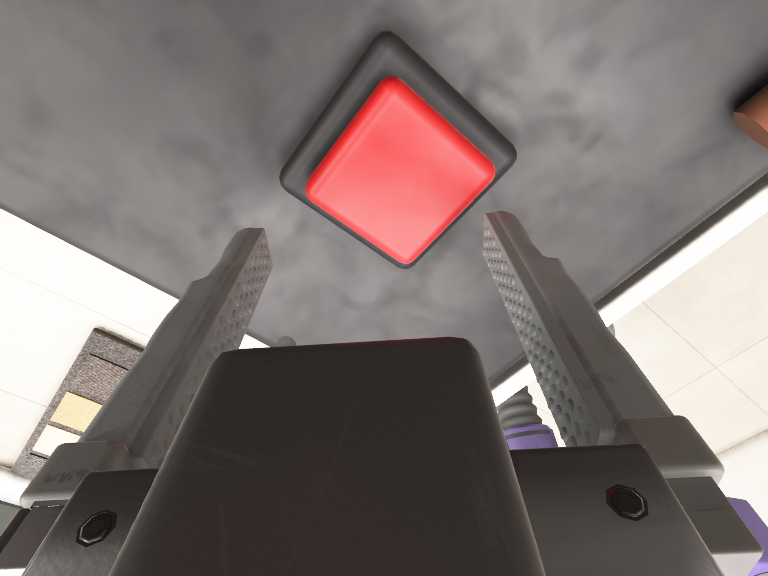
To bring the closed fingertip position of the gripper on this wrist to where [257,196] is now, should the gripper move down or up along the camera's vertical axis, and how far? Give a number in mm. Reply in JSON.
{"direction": "up", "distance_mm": 22}

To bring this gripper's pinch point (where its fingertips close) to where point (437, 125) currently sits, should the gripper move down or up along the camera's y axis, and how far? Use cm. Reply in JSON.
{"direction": "up", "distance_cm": 3.8}

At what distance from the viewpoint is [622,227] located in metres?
0.209

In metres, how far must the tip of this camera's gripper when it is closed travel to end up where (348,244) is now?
0.043

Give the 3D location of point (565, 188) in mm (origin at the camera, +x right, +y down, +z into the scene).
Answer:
(81, -44, 197)

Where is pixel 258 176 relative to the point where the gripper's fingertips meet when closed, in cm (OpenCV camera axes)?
(-5.0, -2.9, 2.0)

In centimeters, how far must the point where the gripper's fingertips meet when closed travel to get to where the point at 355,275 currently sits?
5.4

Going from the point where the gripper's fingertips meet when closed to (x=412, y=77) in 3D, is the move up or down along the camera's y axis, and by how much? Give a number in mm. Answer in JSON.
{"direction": "up", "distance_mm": 56}

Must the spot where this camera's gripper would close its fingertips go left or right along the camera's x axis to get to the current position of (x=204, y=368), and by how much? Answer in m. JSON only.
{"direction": "left", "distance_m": 0.040}

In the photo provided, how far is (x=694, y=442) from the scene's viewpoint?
7.2 centimetres

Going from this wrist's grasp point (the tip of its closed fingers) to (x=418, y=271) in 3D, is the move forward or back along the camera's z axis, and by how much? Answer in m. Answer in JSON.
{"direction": "forward", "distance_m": 0.051}

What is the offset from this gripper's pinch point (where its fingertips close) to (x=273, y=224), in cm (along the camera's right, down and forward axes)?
(-4.7, -1.1, 3.3)

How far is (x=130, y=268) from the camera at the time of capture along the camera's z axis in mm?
212

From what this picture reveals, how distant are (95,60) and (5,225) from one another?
1.405m

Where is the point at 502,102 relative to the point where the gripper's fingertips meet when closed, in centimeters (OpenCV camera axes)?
(5.0, -5.5, 0.7)

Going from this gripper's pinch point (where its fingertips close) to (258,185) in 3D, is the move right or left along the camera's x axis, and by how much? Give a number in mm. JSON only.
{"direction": "left", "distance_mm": 51}

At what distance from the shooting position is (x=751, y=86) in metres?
0.175

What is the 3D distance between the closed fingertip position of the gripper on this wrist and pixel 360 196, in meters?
0.017

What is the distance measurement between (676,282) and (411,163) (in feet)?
5.117

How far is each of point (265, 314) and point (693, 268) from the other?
1.549 meters
